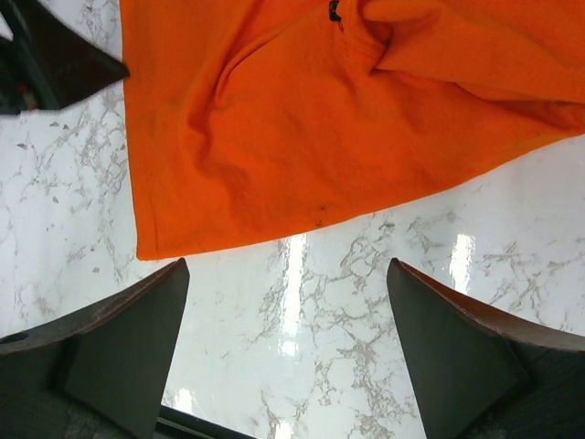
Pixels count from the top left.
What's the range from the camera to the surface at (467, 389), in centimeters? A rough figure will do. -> 8 cm.
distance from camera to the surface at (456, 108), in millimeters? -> 261 mm.
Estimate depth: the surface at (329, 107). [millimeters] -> 300 mm.
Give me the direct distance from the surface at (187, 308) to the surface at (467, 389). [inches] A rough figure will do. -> 13 in.
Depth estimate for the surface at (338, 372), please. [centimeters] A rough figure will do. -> 32 cm.
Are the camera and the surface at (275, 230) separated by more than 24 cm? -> Yes.
